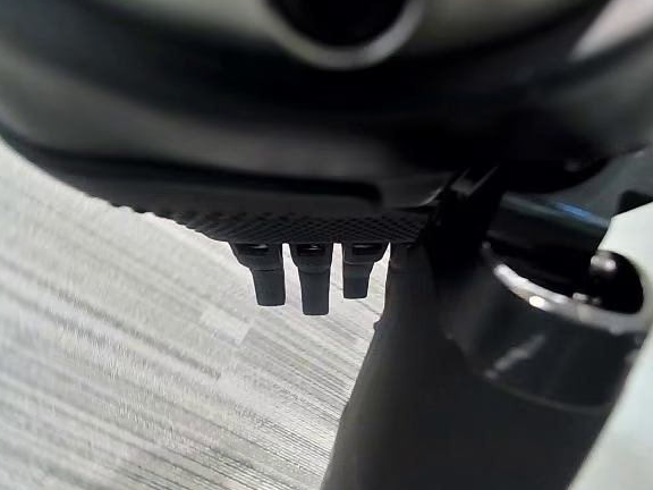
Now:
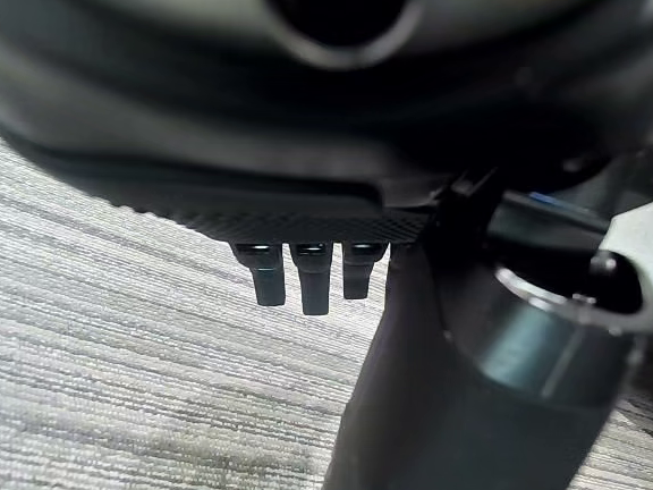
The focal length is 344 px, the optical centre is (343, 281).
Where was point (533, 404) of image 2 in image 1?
on the gripper
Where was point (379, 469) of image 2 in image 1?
on the gripper
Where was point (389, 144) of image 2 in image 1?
on the gripper
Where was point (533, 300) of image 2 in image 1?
on the gripper
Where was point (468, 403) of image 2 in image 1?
on the gripper
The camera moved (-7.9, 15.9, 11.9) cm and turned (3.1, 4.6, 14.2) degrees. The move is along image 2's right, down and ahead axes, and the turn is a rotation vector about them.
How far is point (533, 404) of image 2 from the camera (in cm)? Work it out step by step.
Match in image 1: it moves with the camera, so can't triangulate
Depth ~ 5.1 cm
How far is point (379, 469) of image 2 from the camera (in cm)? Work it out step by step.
Match in image 1: it moves with the camera, so can't triangulate
Depth ~ 7.7 cm
